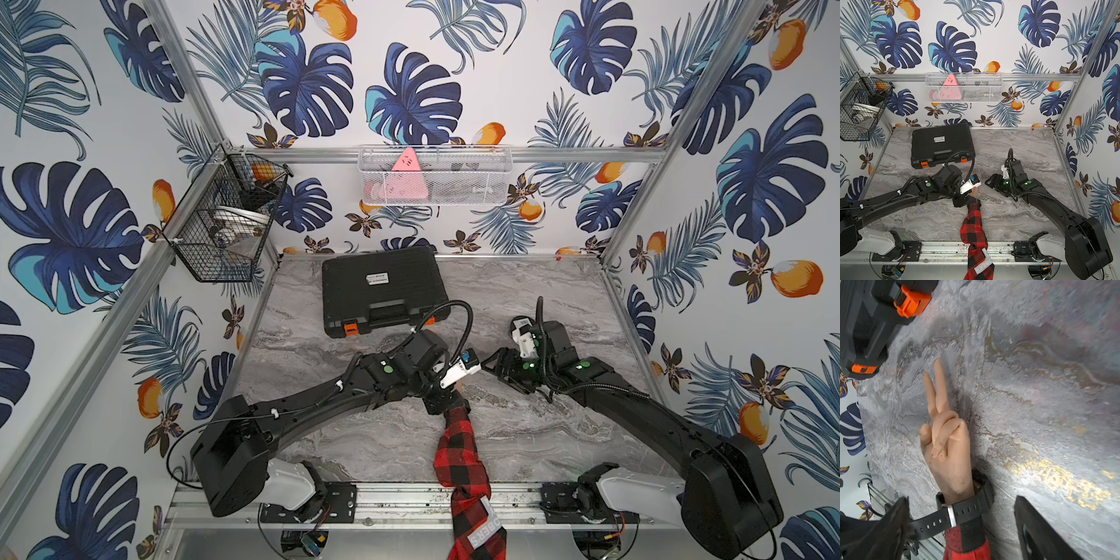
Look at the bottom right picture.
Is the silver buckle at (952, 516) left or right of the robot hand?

I'm going with left.

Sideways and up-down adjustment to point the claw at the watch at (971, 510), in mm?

Correction is 9 millimeters to the right and 89 millimeters down.

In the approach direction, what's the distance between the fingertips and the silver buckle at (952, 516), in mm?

About 53 millimeters along the axis.

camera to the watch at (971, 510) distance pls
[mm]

That's 187 millimeters.

